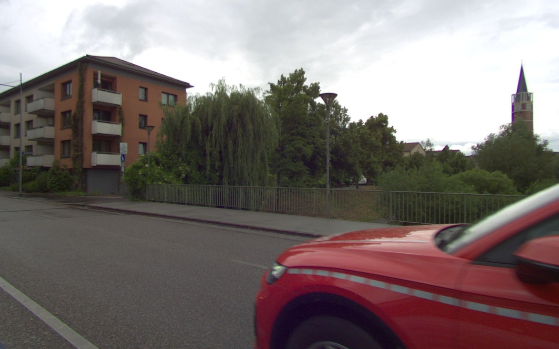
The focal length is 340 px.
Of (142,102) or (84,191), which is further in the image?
(142,102)

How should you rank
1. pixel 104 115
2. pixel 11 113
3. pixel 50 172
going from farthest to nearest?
1. pixel 11 113
2. pixel 104 115
3. pixel 50 172

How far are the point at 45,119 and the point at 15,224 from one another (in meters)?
31.9

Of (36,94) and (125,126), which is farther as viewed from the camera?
(36,94)

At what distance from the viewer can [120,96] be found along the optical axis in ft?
102

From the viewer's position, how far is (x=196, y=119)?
22.5 m

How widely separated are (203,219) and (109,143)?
24337mm

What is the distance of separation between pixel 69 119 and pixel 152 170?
59.2 feet

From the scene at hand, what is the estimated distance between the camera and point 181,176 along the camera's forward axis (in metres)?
20.7

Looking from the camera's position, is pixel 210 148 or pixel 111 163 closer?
pixel 210 148

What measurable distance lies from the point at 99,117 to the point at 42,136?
670cm

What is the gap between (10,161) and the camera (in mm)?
34438

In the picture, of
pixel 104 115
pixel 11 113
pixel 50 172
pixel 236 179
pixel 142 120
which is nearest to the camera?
pixel 236 179

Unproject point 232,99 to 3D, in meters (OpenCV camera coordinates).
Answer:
(-3.34, -5.05, 23.61)

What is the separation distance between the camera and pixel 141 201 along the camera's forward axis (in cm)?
1941

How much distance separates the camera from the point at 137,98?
109ft

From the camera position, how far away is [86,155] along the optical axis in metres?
29.2

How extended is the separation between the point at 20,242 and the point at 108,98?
85.0ft

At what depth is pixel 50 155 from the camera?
3465cm

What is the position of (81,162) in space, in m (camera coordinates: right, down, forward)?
(-17.70, -0.97, 29.42)

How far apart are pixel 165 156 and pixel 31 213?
8.81m

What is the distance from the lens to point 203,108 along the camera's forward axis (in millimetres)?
23057

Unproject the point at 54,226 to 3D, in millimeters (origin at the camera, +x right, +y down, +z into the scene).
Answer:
(-7160, 1597, 10477)
